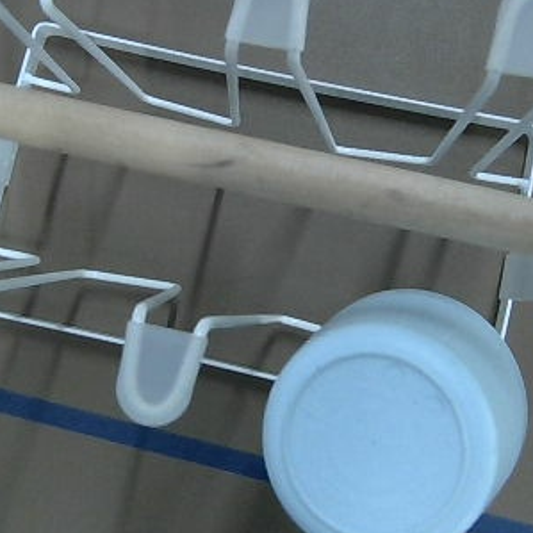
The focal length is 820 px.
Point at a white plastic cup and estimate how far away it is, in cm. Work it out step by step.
Pixel: (398, 410)
Edge pixels: (309, 340), (481, 512)
Apparent size = sqrt((481 - 309)**2 + (512 - 340)**2) = 243 px
Real size ~ 5.6 cm
Depth = focal length * real size / apparent size = 820 * 5.6 / 243 = 18.9 cm
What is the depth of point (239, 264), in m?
0.362
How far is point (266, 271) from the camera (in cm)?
36.1
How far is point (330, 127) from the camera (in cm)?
36.7
